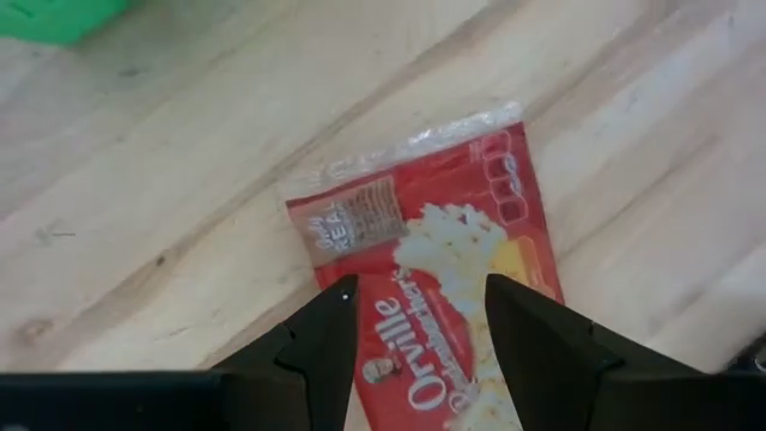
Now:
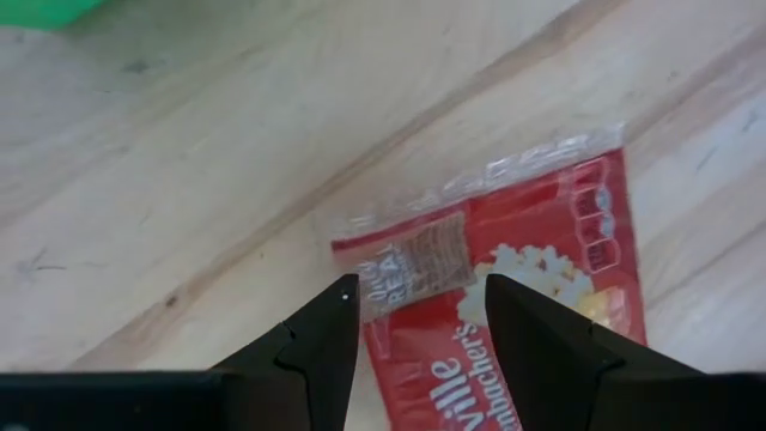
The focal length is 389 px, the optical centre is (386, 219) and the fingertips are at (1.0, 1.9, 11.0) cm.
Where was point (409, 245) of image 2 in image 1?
[350, 203]
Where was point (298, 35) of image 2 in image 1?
[258, 44]
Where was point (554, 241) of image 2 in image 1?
[471, 199]
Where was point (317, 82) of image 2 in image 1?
[274, 80]
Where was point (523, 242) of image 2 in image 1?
[445, 200]
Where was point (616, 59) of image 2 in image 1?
[519, 52]
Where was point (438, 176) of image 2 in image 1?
[374, 149]
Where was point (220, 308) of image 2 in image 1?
[202, 265]
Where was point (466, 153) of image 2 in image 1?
[396, 130]
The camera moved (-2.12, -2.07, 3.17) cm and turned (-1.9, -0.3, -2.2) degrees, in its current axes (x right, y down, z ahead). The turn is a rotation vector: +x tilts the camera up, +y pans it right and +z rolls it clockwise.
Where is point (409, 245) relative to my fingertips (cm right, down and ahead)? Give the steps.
In image 1: (350, 203)
Lens distortion: small
Corrected for the turn = (350, 203) rotated by (1.9, 0.3, 2.2) degrees = (353, 189)
Parallax in x = 353 - 409 = -56 px
Pixels from centre = 353 - 386 = -33 px
Depth = (focal length · move right - pixels from centre · move ahead) / parallax = (389 · (-2.12) - (-33) · 3.17) / (-56) = (-824.68 - (-104.61)) / (-56) = -720.07 / (-56) = 12.9 cm
Right of the camera = (x - centre x) · depth / focal length = (409 - 386) · 12.9 / 389 = 0.8 cm
Down from the camera = (y - centre y) · depth / focal length = (245 - 219) · 12.9 / 389 = 0.9 cm
From the fingertips = (right, down, depth) - fingertips = (0.8, 0.9, 12.9) - (1.0, 1.9, 11.0) = (-0.2, -1.0, 1.9) cm
Would closing now pinch that exact spot? no
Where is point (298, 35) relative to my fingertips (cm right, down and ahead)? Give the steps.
In image 1: (258, 44)
Lens distortion: small
Corrected for the turn = (258, 44) rotated by (1.9, 0.3, 2.2) degrees = (265, 24)
Parallax in x = 265 - 298 = -33 px
Pixels from centre = 265 - 386 = -121 px
Depth = (focal length · move right - pixels from centre · move ahead) / parallax = (389 · (-2.12) - (-121) · 3.17) / (-33) = (-824.68 - (-383.57)) / (-33) = -441.11 / (-33) = 13.4 cm
Right of the camera = (x - centre x) · depth / focal length = (298 - 386) · 13.4 / 389 = -3.0 cm
Down from the camera = (y - centre y) · depth / focal length = (35 - 219) · 13.4 / 389 = -6.3 cm
From the fingertips = (right, down, depth) - fingertips = (-3.0, -6.3, 13.4) - (1.0, 1.9, 11.0) = (-4.0, -8.2, 2.4) cm
Would closing now pinch that exact spot? no
